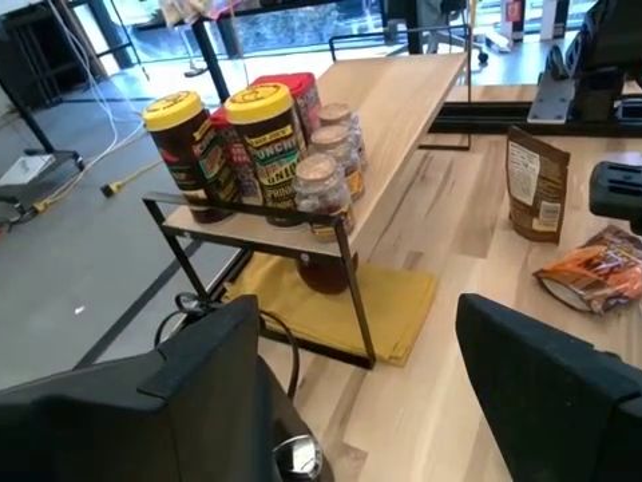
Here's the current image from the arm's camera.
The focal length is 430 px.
- In terms of distance from the camera, does the point at <51, 184> exceed the brown packet at <534, 181>?
= yes
- In terms of distance from the camera, does the point at <622, 107> exceed the point at <43, 26>?
= no
- In terms of distance from the camera, does the point at <127, 216> exceed the point at <412, 224>?
= yes
- In terms of distance from the camera, does the point at <277, 99> exceed the point at <18, 155>?
= no
- Tell me the distance between the point at <277, 99> and the point at <43, 26>. In meters, please.
= 4.41
